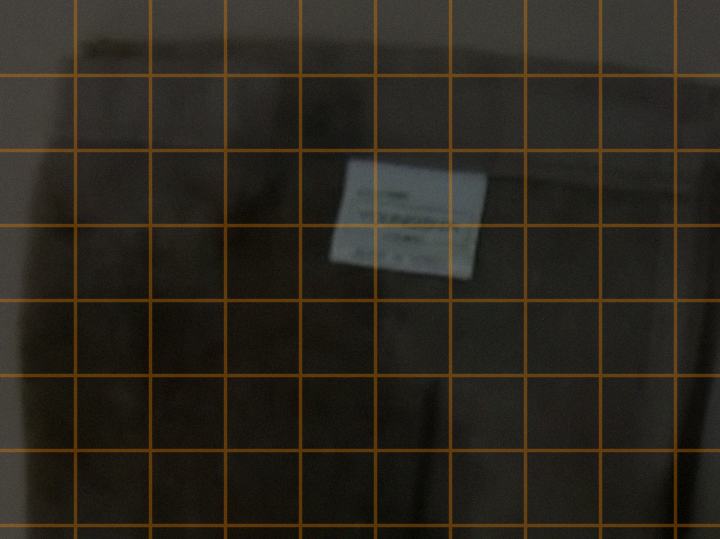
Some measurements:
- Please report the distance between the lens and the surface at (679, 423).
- approx. 20.7 centimetres
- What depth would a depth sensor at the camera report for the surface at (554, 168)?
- approx. 21.1 centimetres
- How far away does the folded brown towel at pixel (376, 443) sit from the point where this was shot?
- approx. 22.1 centimetres
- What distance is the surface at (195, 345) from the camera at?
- approx. 23.4 centimetres
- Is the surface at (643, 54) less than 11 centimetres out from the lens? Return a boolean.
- false
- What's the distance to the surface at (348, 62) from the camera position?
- approx. 23.0 centimetres
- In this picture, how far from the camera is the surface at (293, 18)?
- approx. 24.2 centimetres
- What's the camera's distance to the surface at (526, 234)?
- approx. 21.1 centimetres
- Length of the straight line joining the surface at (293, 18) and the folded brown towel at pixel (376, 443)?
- approx. 10.3 centimetres
